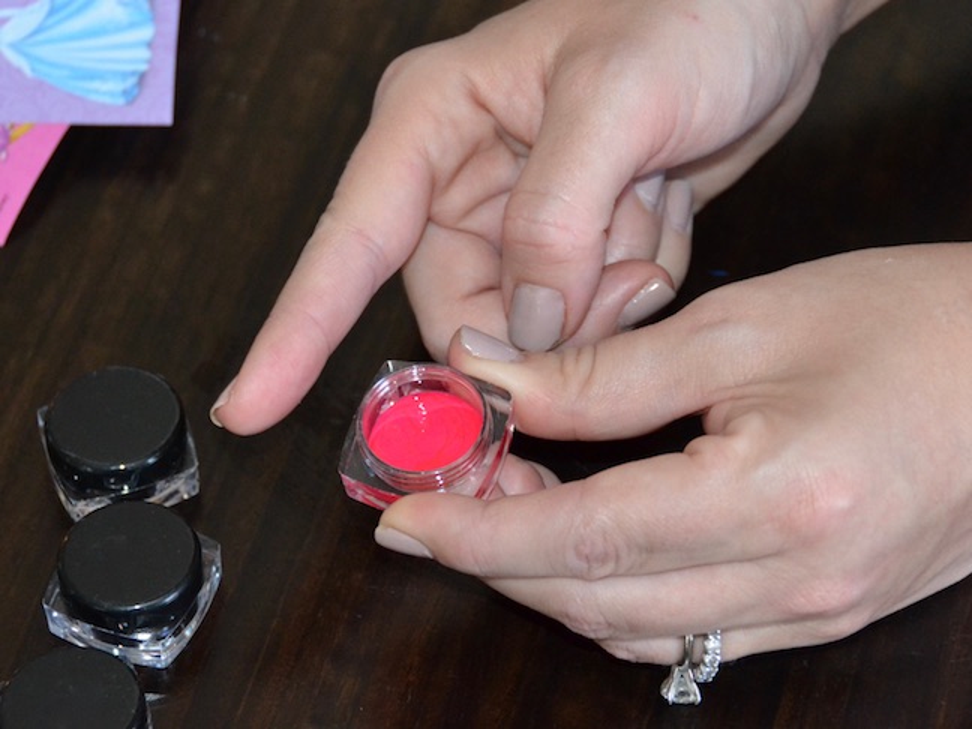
What distance is the pink cosmetic product from the camera at? I need it in cm.
Answer: 43.6
In the actual world, the pink cosmetic product at <426, 435> is how far from the small glass jar with black lid at <132, 582>? I need it in cm.
Answer: 6.7
Let me know whether the small glass jar with black lid at <132, 582> is farther from the camera than 30 cm.
Answer: yes
Tell me if the point at <666, 381> is farther away than the point at <851, 78>.
Answer: no
How far do you reckon the point at <398, 513> is from the point at <851, 78>? I need it in cm.
Answer: 17.0
